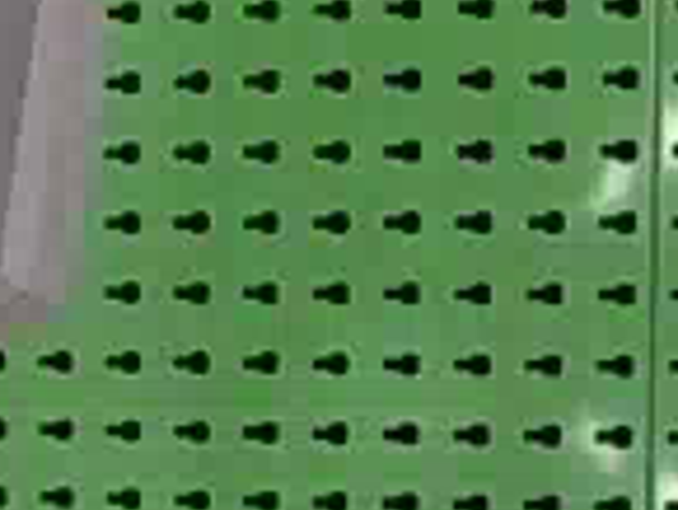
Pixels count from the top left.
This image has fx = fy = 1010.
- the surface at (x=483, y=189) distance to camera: 64 centimeters.
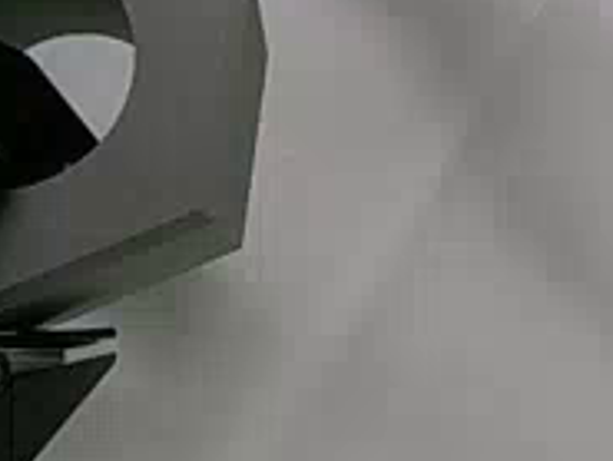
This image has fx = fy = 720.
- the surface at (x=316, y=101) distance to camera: 30 centimeters.
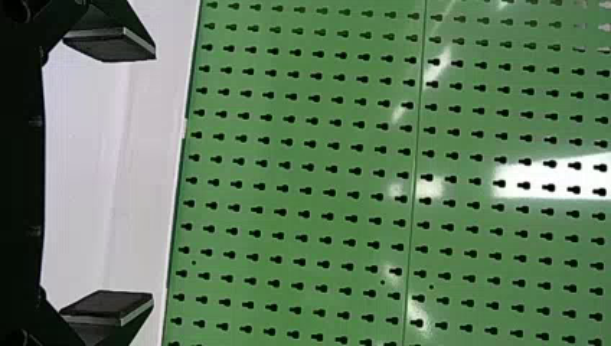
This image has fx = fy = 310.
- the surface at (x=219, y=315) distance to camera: 58 centimeters.
